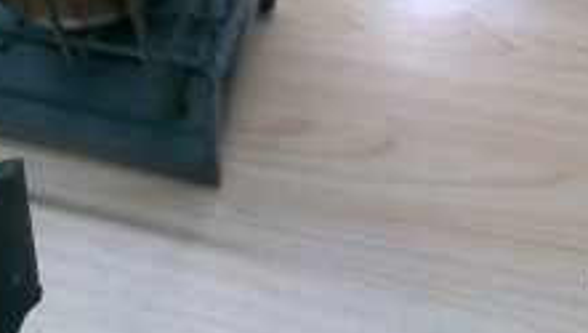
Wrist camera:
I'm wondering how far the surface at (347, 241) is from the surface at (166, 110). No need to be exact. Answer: 8 cm
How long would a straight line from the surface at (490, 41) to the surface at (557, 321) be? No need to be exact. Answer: 12 cm
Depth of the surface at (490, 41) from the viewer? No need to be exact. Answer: 26 cm
